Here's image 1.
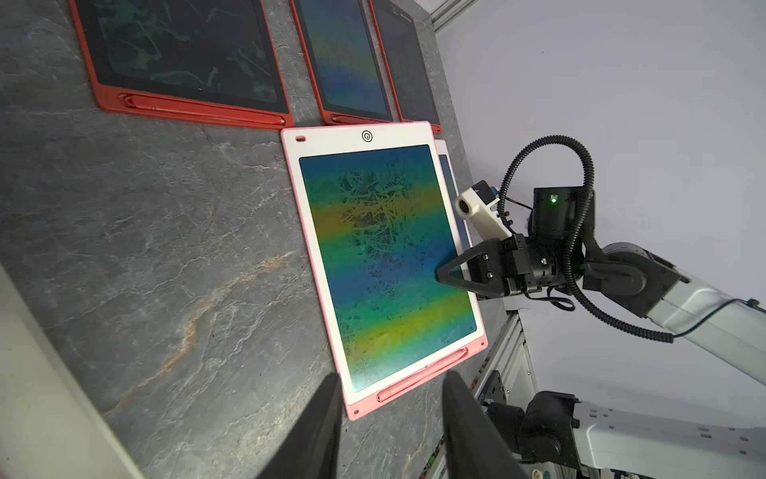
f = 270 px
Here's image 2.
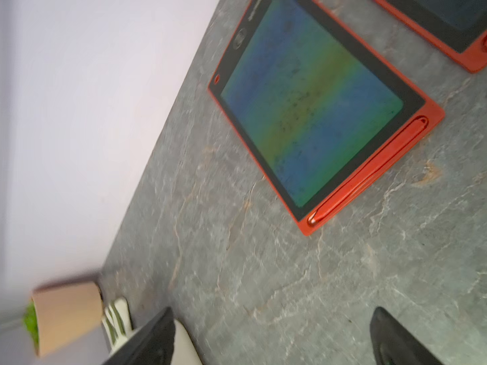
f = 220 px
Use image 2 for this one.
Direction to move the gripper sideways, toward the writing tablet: right.
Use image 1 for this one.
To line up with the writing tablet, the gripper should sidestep left.
